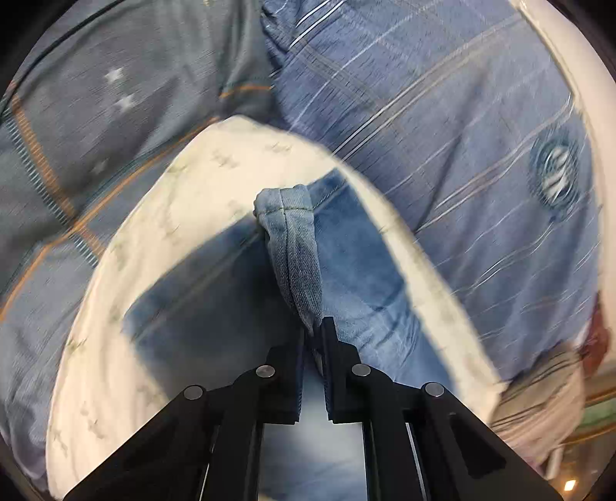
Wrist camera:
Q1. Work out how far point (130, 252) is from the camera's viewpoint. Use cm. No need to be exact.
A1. 16 centimeters

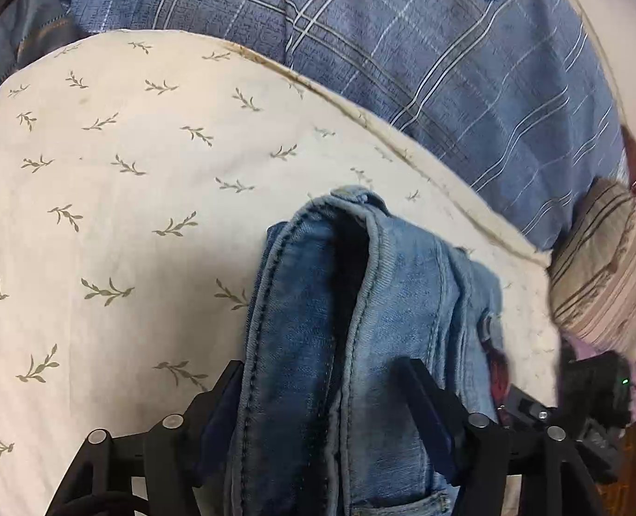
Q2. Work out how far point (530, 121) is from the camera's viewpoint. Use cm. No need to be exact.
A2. 24 centimeters

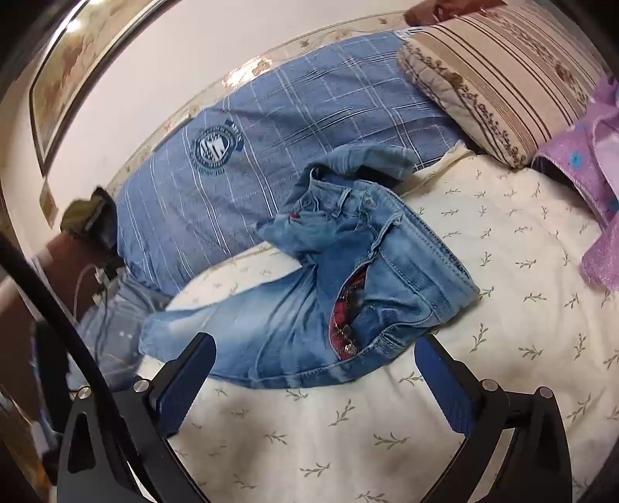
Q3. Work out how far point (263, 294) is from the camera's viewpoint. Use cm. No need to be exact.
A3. 34 centimeters

